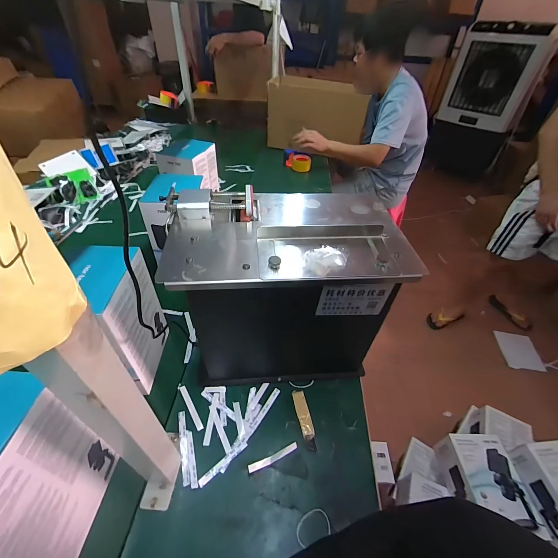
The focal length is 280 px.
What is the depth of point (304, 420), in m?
0.501
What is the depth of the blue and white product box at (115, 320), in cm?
49.7
